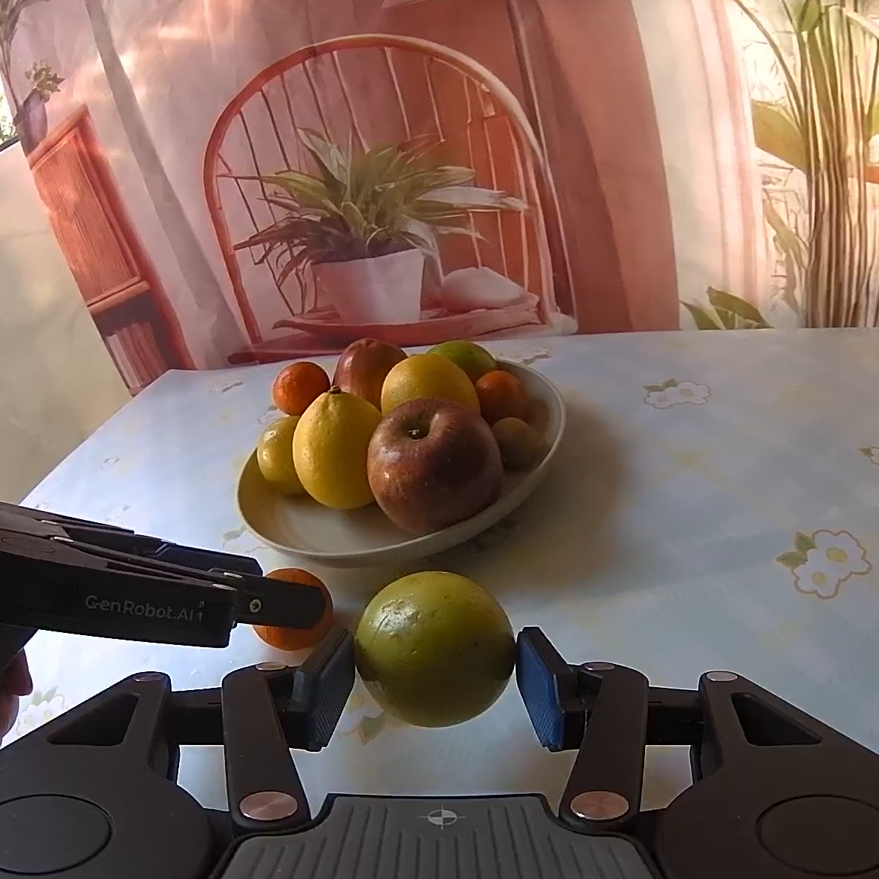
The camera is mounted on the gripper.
Given the location of the big lemon at column 333, row 430, what camera-frame translation (left/right, up/down, forward/back) would bring the apple at column 433, row 463 to it? Measure in cm.
left by 5.1 centimeters, up by 2.1 centimeters, forward by 4.1 centimeters
hey, quick one: which side does the plate at column 300, row 528 need to scoot toward to be centred horizontally in the picture?
right
Would the apple be narrow enough to fit between fingers spread 3 centimeters apart?
no
